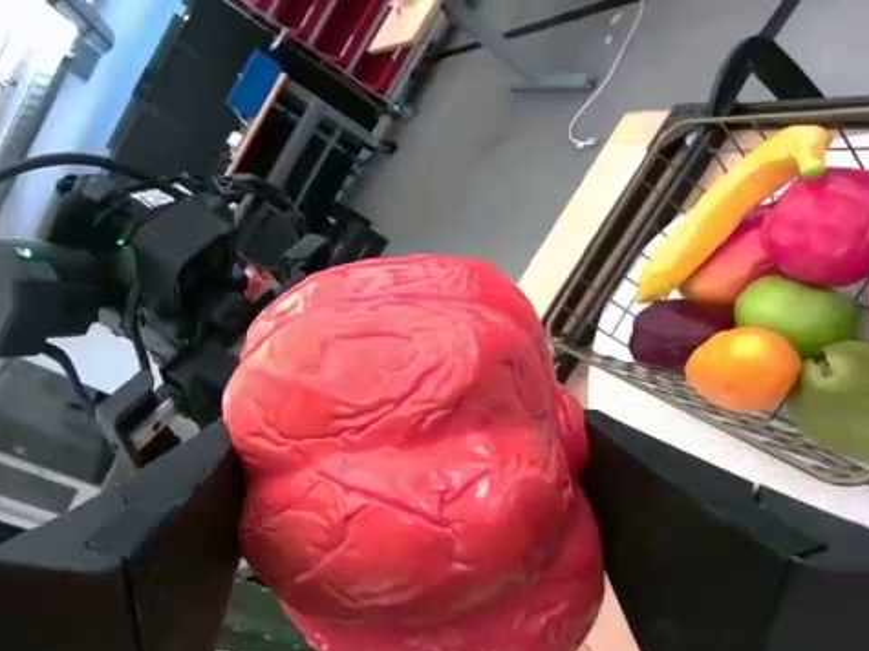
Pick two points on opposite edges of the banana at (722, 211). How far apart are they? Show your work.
Actual size: about 16.8 cm
Edge pixels: (641, 276), (825, 131)
Size in the image = sqrt((825 - 641)^2 + (276 - 131)^2) = 234 px
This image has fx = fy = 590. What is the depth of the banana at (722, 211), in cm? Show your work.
Distance = focal length * actual size / size in the image = 590 * 16.8 / 234 = 42.4 cm
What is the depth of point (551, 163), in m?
2.455
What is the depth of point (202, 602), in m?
0.079
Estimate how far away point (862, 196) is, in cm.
37.3
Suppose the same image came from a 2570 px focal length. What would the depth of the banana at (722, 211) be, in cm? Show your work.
Distance = focal length * actual size / size in the image = 2570 * 16.8 / 234 = 184.5 cm
